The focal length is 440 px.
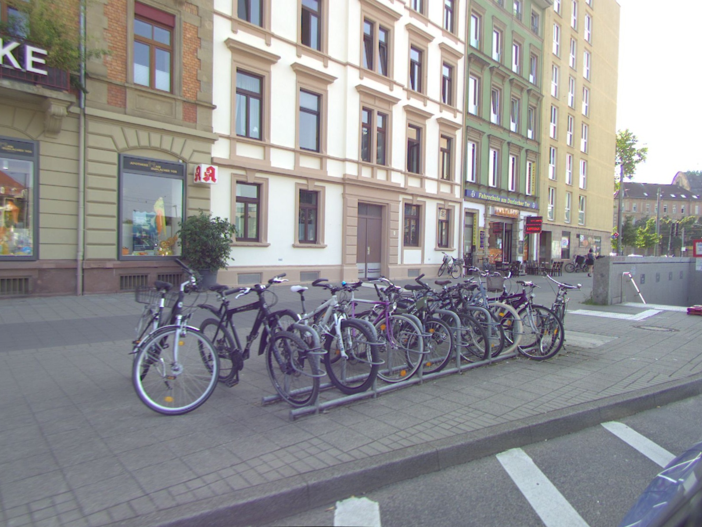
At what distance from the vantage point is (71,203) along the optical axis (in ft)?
34.0

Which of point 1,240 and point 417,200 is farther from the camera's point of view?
point 417,200

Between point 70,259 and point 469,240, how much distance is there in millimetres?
19115

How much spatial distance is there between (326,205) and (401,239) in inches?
181

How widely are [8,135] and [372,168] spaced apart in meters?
12.2

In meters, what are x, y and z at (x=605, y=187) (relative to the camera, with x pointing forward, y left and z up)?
(37.95, -21.17, 6.12)

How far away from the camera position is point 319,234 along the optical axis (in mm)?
16262

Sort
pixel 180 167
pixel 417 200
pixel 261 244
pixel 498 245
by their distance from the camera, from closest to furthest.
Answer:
pixel 180 167
pixel 261 244
pixel 417 200
pixel 498 245

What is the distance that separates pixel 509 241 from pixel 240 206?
62.4ft

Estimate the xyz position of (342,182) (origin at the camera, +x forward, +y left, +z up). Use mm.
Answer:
(16898, 361, 3010)

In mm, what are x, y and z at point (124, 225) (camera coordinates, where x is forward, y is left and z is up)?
(11931, 6437, 1023)

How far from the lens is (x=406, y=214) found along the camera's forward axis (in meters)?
20.1

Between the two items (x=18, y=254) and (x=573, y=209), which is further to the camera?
(x=573, y=209)

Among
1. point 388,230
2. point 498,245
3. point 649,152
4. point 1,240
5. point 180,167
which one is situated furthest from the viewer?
point 649,152

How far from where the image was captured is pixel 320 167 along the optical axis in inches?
632

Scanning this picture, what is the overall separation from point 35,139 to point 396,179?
13.2 metres

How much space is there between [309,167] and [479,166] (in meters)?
12.0

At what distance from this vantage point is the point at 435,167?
21209 mm

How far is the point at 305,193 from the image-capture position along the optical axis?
19305mm

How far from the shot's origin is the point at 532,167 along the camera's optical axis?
2908 cm

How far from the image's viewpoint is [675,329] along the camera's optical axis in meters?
8.50

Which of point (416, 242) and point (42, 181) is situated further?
point (416, 242)

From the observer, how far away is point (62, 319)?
751cm
